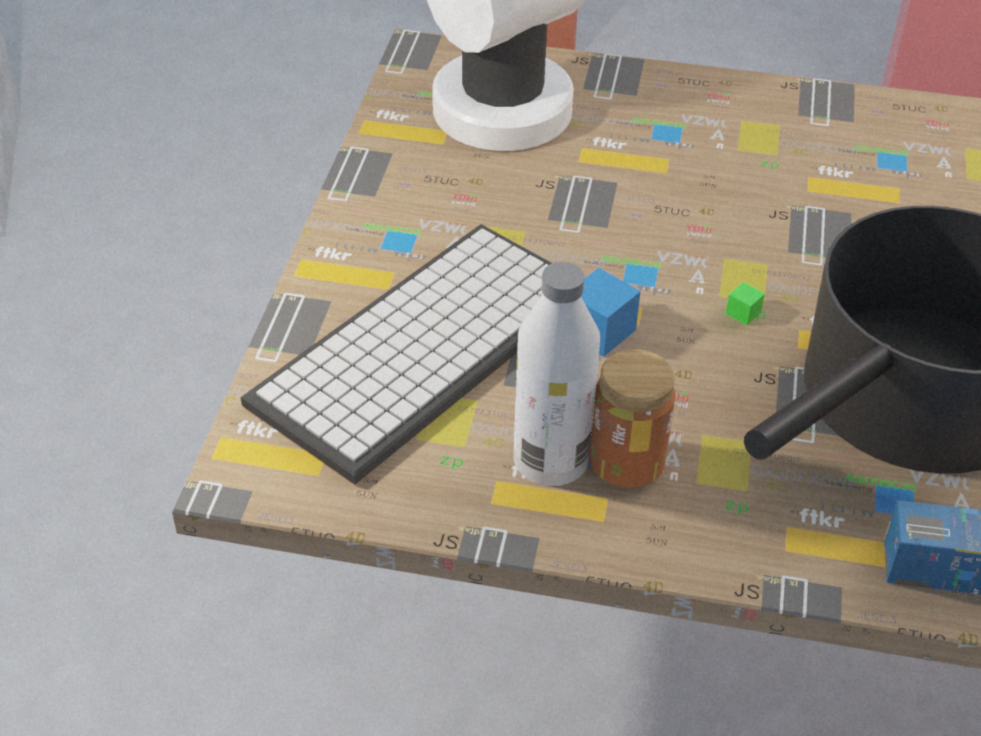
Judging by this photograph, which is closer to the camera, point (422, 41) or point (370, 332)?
point (370, 332)

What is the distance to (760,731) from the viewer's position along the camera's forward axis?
1689 millimetres

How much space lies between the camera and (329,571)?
1.847 metres

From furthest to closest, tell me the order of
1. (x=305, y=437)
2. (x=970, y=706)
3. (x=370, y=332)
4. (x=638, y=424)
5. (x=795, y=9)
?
(x=795, y=9)
(x=970, y=706)
(x=370, y=332)
(x=305, y=437)
(x=638, y=424)

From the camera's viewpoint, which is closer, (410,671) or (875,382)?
(875,382)

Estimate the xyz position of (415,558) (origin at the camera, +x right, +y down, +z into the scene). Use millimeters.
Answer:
(-56, 143, 1078)

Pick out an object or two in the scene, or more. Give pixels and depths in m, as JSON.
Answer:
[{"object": "jar", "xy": [632, 418], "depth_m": 1.060}]

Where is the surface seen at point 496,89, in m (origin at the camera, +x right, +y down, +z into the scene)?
(0.006, -0.275, 1.414)

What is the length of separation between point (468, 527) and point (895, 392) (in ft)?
1.120

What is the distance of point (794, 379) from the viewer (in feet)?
3.966

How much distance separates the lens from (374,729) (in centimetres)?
168.3

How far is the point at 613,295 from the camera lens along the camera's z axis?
121.2 centimetres

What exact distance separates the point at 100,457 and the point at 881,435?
3.960 feet

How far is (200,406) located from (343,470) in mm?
987

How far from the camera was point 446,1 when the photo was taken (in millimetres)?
1364

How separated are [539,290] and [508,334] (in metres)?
0.065

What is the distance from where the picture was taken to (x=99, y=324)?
7.132 ft

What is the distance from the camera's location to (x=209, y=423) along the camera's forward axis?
6.662 feet
